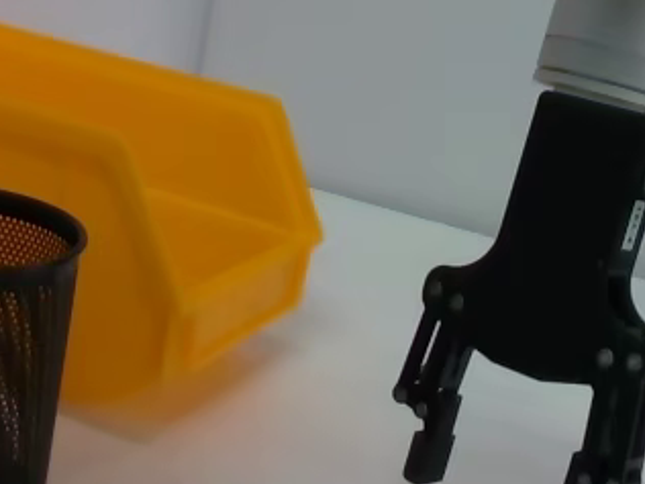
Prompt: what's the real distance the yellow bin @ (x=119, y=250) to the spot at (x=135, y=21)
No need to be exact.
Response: around 397 mm

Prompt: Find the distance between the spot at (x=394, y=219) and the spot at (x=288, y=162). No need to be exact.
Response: around 293 mm

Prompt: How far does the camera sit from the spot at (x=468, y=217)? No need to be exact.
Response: around 913 mm

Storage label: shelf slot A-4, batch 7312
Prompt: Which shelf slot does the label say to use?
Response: The label says to use shelf slot A-4.

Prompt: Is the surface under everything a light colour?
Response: Yes, it's white.

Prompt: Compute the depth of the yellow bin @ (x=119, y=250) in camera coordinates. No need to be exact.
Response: around 488 mm

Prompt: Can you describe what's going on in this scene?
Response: A black robotic gripper reaches in from the right over a white surface. On the left are an orange-yellow open-fronted plastic container and part of a black mesh cup. A plain pale wall is behind them.

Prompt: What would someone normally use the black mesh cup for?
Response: It is normally used for holding pens, pencils and other small desk items.

